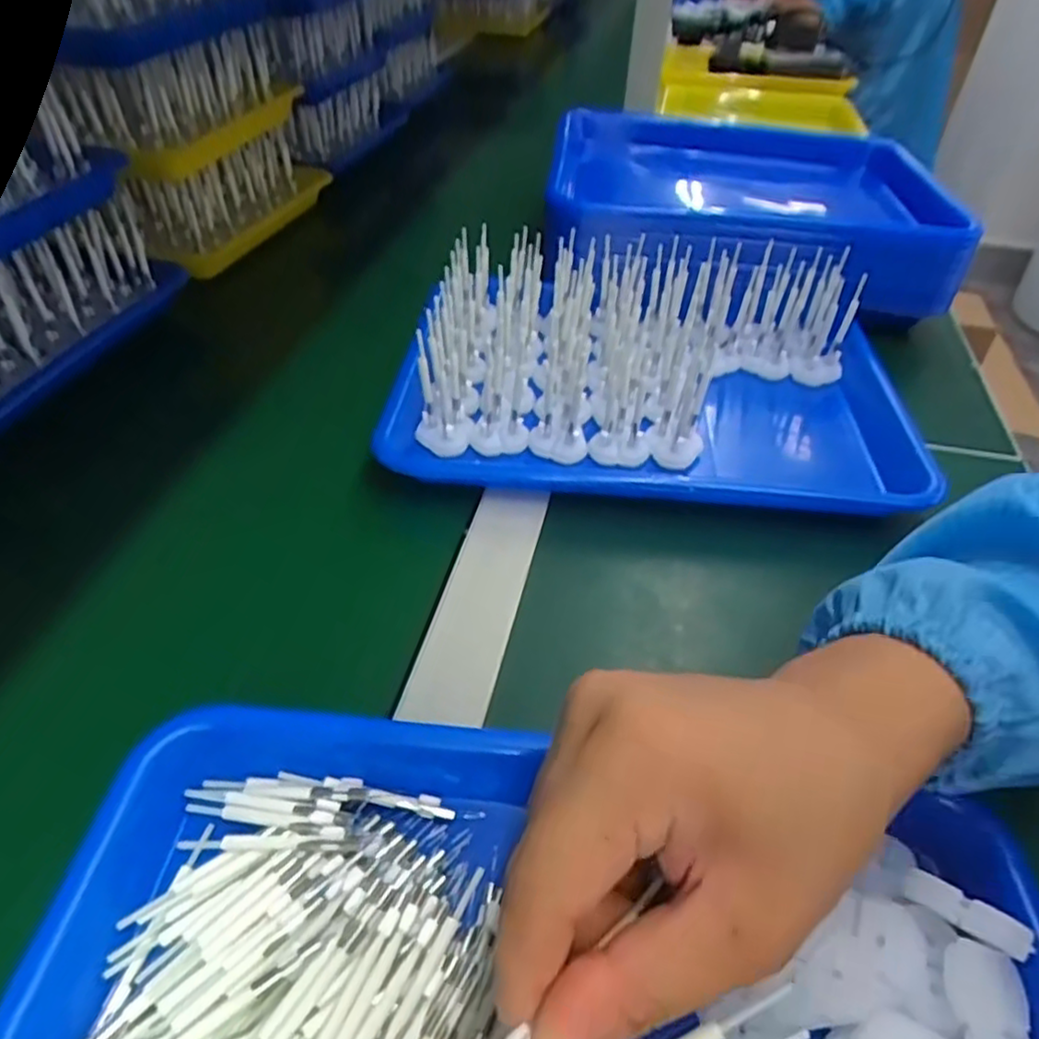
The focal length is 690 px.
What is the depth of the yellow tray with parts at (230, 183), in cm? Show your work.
Opposite edges: (147, 249), (328, 172)
Physical size ≈ 18.6 cm
Size in the image = √((328 − 147)² + (249 − 172)²) = 197 px
Distance = focal length × physical size ÷ size in the image = 690 × 18.6 ÷ 197 = 65.1 cm
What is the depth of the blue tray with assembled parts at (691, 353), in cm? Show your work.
Opposite edges: (370, 439), (945, 479)
Physical size ≈ 39.4 cm
Size in the image = √((945 − 370)² + (479 − 439)²) = 576 px
Distance = focal length × physical size ÷ size in the image = 690 × 39.4 ÷ 576 = 47.2 cm
